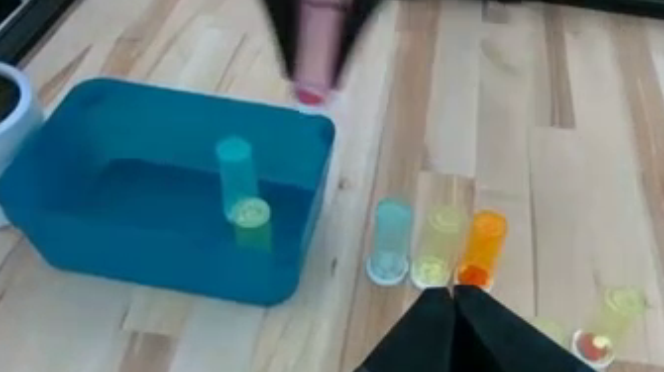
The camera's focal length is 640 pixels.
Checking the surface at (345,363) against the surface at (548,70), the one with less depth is the surface at (345,363).
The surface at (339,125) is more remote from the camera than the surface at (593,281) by 107mm.
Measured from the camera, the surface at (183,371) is 381mm away.
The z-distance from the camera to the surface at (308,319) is 406mm.
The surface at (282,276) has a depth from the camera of 383mm.
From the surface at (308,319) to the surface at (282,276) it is 41mm.
